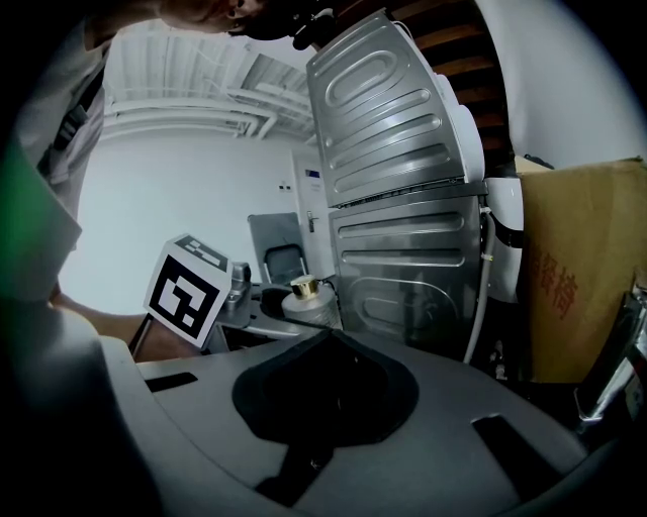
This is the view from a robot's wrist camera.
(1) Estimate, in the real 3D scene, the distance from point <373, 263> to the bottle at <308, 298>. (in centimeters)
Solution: 37.8 centimeters.
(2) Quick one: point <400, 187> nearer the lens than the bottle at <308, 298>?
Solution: Nope.
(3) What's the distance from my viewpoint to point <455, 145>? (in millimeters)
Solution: 254 millimeters.
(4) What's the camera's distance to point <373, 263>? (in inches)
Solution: 19.7 inches.
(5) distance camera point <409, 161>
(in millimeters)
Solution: 343 millimeters.
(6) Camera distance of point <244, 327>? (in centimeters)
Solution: 11.2 centimeters.
